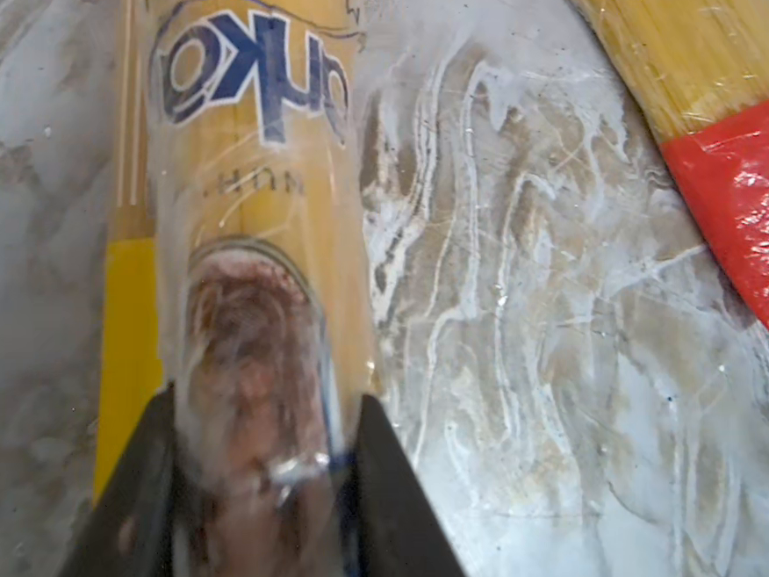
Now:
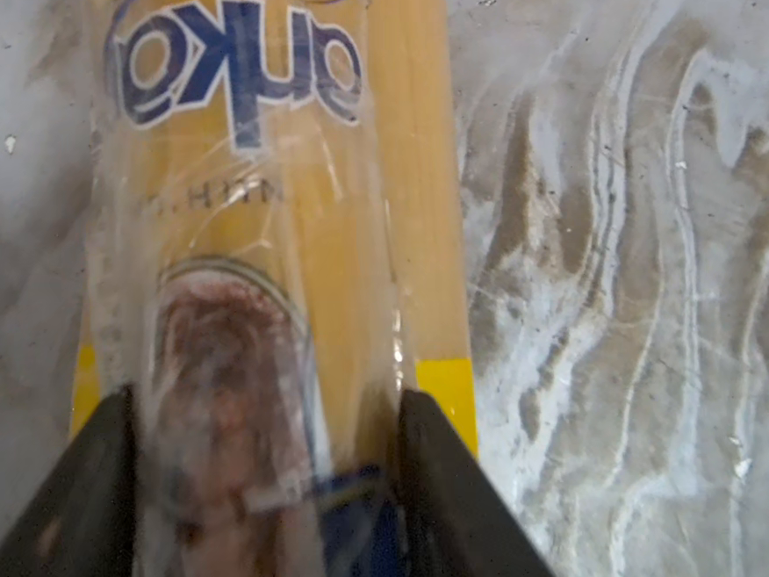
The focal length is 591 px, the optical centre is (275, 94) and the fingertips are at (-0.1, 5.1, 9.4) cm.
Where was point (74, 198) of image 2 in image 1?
[94, 163]
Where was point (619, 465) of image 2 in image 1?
[432, 304]
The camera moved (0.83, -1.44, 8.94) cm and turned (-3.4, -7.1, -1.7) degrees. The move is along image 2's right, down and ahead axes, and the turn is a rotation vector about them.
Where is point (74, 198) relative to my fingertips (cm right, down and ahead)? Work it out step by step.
Match in image 1: (94, 163)
Lens distortion: small
Corrected for the turn = (94, 163) rotated by (3.4, 7.1, 1.7) degrees = (171, 122)
Parallax in x = 171 - 74 = 97 px
Pixels from centre = 171 - 275 = -104 px
Depth = (focal length * move right - pixels from centre * move ahead) / parallax = (591 * 0.83 - (-104) * 8.94) / 97 = (490.53 - (-929.76)) / 97 = 1420.29 / 97 = 14.6 cm
Right of the camera ~ -5.0 cm
Down from the camera ~ 2.4 cm
From the fingertips = (right, down, depth) - fingertips = (-5.0, 2.4, 14.6) - (-0.1, 5.1, 9.4) = (-4.9, -2.7, 5.2) cm
Between the fingers? no
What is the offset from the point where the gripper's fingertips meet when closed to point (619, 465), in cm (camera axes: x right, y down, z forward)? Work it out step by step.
Match in image 1: (432, 304)
Lens distortion: small
Corrected for the turn = (432, 304) rotated by (3.4, 7.1, 1.7) degrees = (503, 279)
Parallax in y = 279 - 465 = -186 px
Pixels from centre = 279 - 94 = 185 px
Depth = (focal length * move down - pixels from centre * move ahead) / parallax = (591 * (-1.44) - 185 * 8.94) / (-186) = (-851.04 - 1653.9) / (-186) = -2504.94 / (-186) = 13.5 cm
Right of the camera ~ 7.9 cm
Down from the camera ~ 7.9 cm
From the fingertips = (right, down, depth) - fingertips = (7.9, 7.9, 13.5) - (-0.1, 5.1, 9.4) = (8.0, 2.8, 4.1) cm
Between the fingers? no
